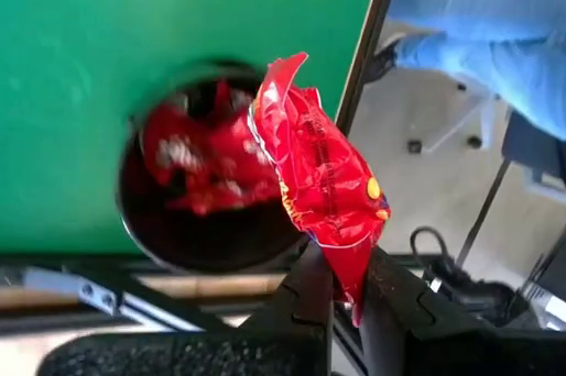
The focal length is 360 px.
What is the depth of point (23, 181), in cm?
27.8
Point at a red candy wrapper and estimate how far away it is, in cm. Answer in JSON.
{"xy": [334, 200], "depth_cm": 8.9}
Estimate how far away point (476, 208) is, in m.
2.011
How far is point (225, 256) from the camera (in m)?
0.273
